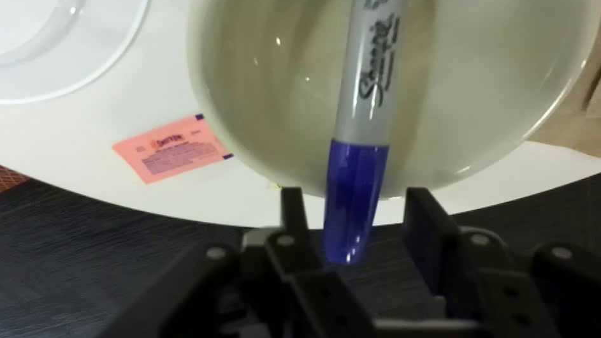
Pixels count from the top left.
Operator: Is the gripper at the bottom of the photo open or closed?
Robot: It is open
Operator: Which is nearer to the camera, would you say: pixel x=593, y=198 or pixel x=231, y=115?
Robot: Should be pixel x=231, y=115.
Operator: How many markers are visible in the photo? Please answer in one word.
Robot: One
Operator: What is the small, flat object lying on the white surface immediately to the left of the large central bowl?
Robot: A pink packet
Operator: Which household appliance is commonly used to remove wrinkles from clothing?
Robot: An iron
Operator: Distance from camera to pixel x=167, y=64 minus distance to pixel x=510, y=257: what is it, in metres?
Robot: The gap is 0.101 m.
Operator: How far away from the viewer does the cream bowl @ x=501, y=56 sit, in metres?
Robot: It's roughly 0.190 m from the lens.
